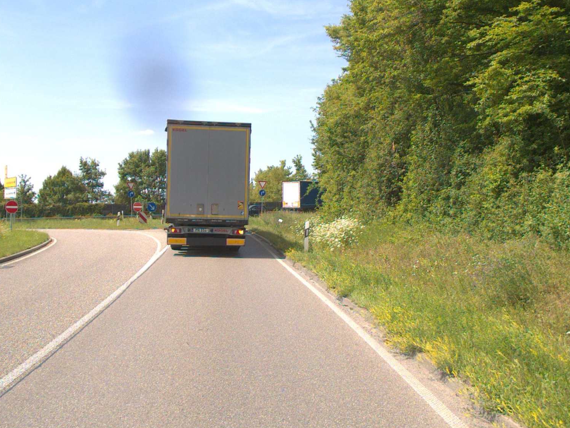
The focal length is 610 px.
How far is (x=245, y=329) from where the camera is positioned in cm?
784

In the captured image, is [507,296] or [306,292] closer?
[507,296]

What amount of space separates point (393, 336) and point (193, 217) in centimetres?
1222

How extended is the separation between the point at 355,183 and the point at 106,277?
1883 cm

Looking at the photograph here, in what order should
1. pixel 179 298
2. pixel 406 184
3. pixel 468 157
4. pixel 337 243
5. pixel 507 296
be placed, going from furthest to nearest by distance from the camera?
pixel 337 243 > pixel 406 184 > pixel 468 157 > pixel 179 298 > pixel 507 296

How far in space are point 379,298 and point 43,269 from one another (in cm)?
914

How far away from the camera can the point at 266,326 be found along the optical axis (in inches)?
318

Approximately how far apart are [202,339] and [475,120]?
11722mm

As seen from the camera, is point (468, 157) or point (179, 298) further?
point (468, 157)

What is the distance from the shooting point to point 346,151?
33.3 m

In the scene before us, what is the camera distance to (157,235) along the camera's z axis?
102ft

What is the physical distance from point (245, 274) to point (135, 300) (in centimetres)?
456

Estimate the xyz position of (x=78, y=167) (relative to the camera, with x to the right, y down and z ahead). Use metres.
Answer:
(-26.68, -5.67, 78.37)

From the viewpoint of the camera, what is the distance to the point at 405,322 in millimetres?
7104

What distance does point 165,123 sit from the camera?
17958 mm

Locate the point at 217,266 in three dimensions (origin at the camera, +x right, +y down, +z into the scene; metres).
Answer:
(-1.78, 1.31, 16.08)

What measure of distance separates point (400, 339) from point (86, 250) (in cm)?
1654

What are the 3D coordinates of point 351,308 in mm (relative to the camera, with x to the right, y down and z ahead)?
(1034, 1401, 9571)

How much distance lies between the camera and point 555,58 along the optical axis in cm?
1429

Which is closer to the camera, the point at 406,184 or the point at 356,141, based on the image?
the point at 406,184

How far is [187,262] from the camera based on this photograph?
17.0m

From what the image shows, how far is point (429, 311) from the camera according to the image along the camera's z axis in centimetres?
735

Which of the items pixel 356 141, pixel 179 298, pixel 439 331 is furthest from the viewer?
pixel 356 141
